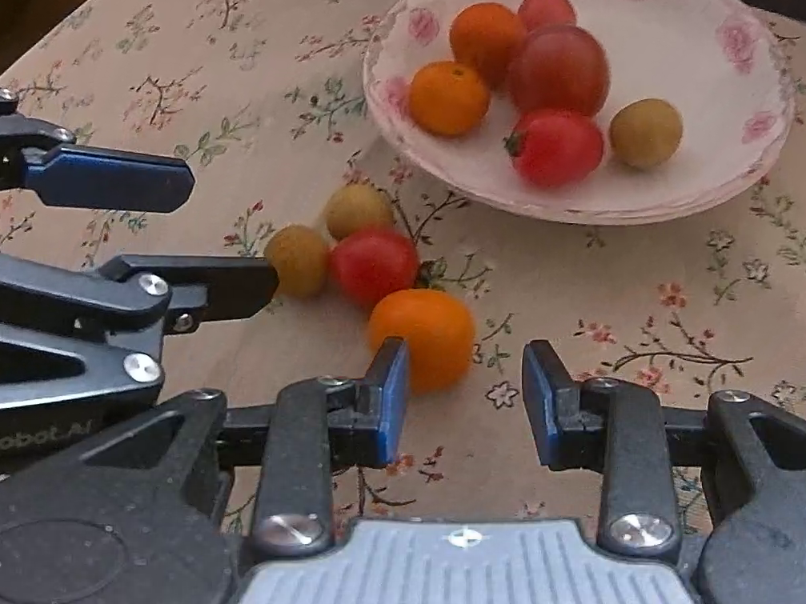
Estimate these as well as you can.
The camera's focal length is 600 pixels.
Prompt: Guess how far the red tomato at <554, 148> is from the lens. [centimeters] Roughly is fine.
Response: 21 centimeters

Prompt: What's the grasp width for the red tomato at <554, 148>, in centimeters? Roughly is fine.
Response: 3 centimeters

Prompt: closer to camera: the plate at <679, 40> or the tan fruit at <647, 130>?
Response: The tan fruit

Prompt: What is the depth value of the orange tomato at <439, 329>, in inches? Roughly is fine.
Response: 6 inches

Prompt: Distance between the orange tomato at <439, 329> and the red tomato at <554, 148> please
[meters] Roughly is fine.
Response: 0.09 meters

